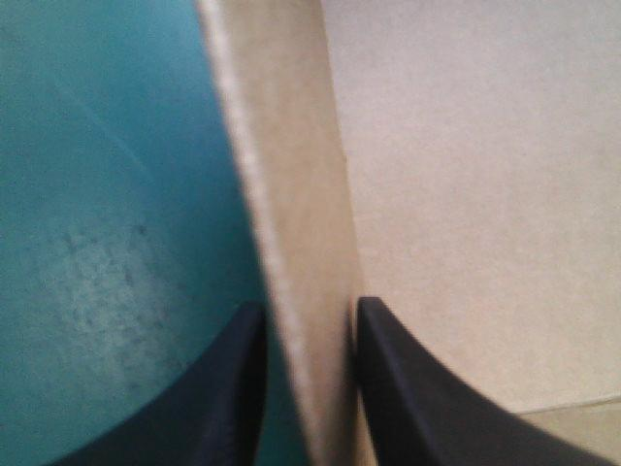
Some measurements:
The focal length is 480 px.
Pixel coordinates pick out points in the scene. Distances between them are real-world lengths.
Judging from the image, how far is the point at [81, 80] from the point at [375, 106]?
Around 10.7 cm.
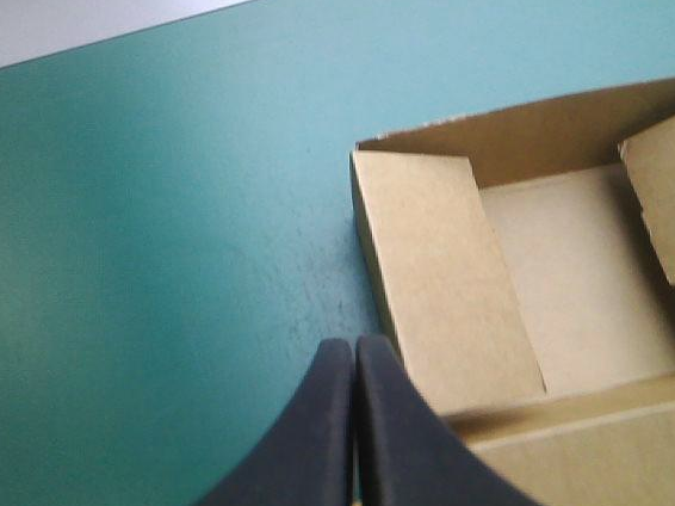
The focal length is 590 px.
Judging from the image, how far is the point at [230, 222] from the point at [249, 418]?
Around 15.5 cm.
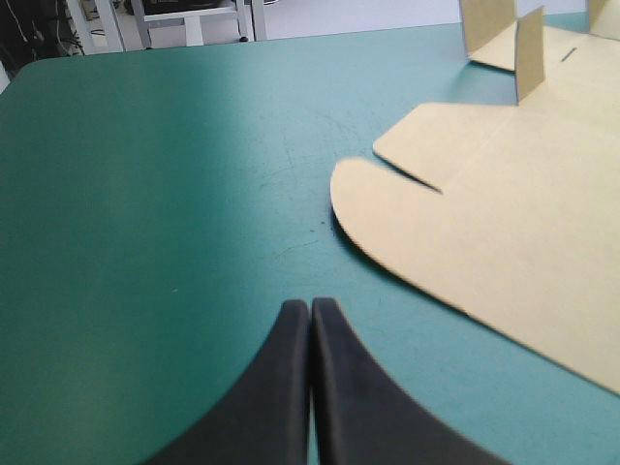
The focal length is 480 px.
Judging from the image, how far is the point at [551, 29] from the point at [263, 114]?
Around 46.5 cm.
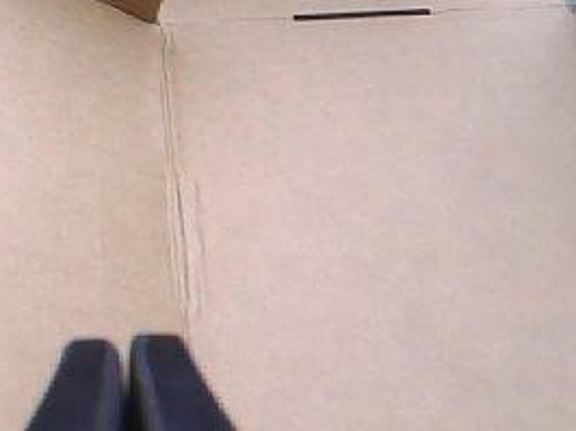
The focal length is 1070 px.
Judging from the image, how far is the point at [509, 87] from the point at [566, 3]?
Around 7.1 cm.
